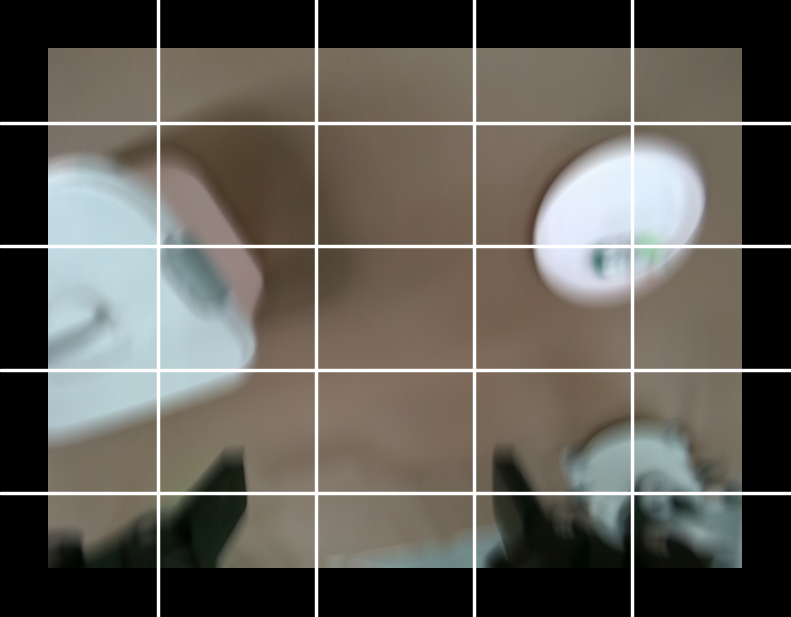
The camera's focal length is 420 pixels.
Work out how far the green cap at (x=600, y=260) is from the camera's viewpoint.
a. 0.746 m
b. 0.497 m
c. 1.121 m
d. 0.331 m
b. 0.497 m
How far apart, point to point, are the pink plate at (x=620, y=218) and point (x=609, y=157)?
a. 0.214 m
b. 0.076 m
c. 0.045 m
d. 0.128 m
b. 0.076 m
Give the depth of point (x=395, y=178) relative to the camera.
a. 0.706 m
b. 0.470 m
b. 0.470 m
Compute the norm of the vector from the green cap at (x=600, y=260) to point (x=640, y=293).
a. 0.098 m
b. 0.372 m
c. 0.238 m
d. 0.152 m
a. 0.098 m
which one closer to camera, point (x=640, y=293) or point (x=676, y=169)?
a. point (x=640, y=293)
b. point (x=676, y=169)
b. point (x=676, y=169)
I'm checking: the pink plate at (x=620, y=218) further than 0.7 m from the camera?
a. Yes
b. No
b. No
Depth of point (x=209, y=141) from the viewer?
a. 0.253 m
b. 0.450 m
b. 0.450 m
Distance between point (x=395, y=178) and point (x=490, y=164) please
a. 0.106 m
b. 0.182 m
a. 0.106 m
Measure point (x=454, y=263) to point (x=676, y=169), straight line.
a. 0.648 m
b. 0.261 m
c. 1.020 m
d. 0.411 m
b. 0.261 m
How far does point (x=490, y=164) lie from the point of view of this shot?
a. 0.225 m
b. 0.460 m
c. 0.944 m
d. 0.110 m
b. 0.460 m
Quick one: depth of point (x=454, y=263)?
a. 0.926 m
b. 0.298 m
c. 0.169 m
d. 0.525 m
d. 0.525 m
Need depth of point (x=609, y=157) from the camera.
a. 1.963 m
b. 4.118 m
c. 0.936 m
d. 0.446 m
d. 0.446 m
